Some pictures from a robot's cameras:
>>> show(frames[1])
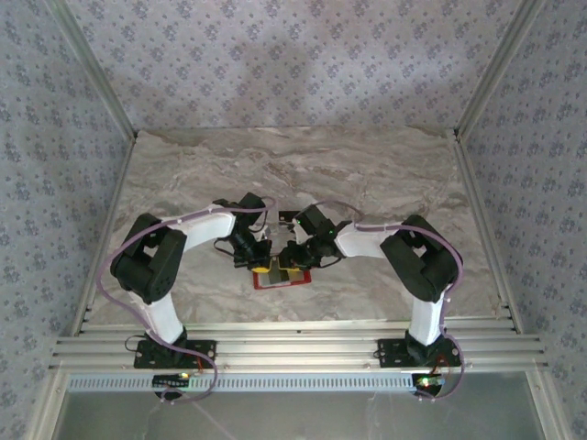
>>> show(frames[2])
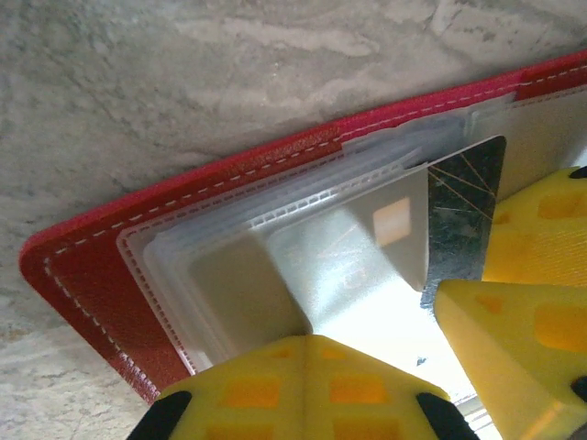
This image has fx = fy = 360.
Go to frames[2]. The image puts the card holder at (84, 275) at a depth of 0.06 meters.
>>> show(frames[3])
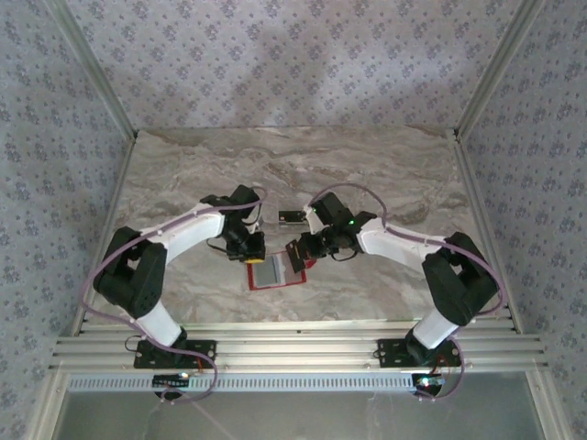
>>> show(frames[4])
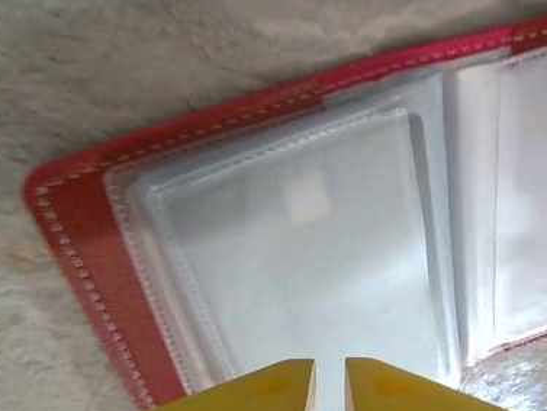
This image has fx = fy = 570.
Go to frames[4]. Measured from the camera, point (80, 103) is 0.10 meters away.
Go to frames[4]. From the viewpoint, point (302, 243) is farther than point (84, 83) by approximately 0.02 meters.
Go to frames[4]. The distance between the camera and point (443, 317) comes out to 0.15 meters.
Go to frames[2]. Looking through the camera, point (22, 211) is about 0.06 meters away.
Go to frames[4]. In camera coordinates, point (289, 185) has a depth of 0.12 meters.
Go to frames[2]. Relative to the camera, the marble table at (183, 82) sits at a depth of 0.06 meters.
